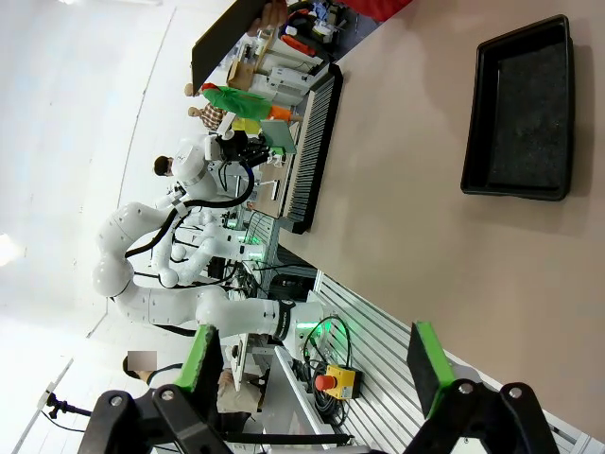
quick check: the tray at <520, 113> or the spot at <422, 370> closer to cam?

Going with the spot at <422, 370>.

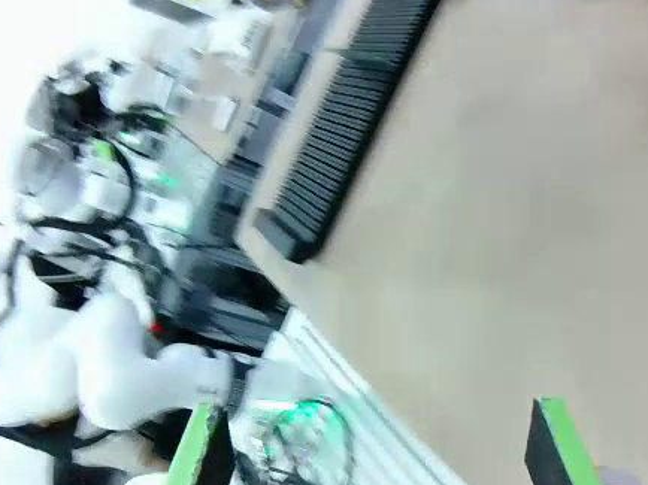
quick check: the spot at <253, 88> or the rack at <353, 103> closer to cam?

Going with the rack at <353, 103>.

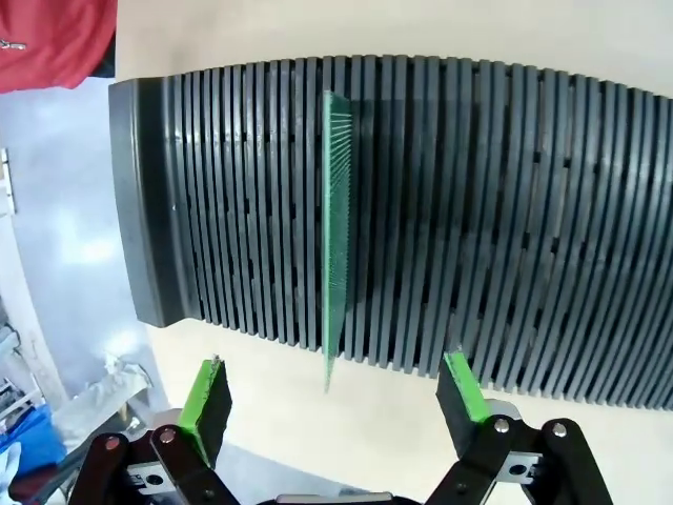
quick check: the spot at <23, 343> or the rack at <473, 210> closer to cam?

Going with the rack at <473, 210>.

